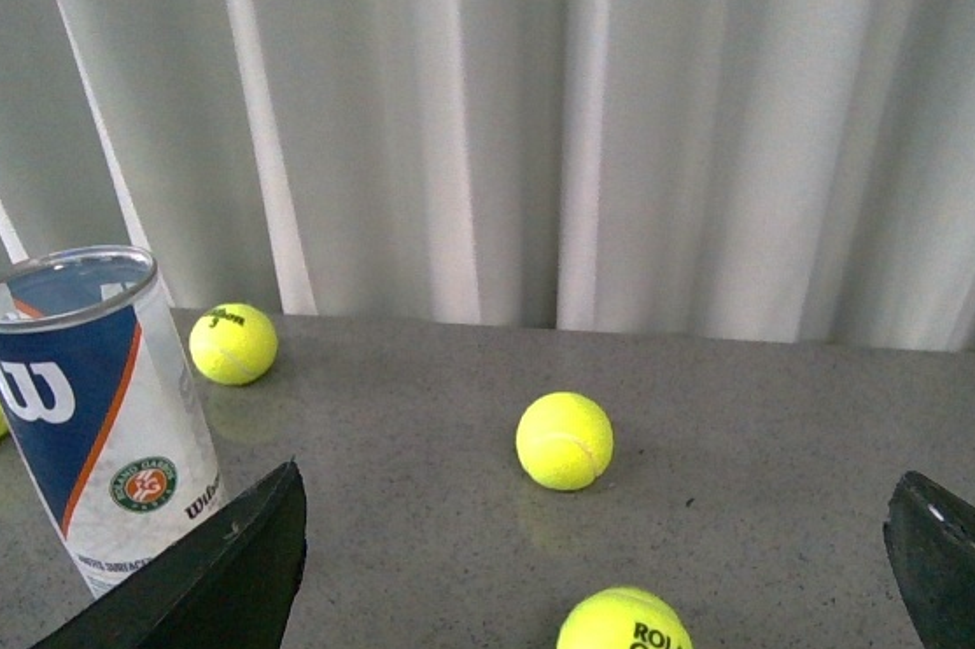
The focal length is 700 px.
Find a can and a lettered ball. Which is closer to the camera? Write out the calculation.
Can: pixel (74, 331), depth: about 26.8 cm
Lettered ball: pixel (233, 340), depth: about 56.9 cm
Comparison: 26.8 < 56.9
Answer: can
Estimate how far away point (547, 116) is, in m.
0.61
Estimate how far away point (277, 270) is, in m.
0.70
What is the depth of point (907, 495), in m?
0.09
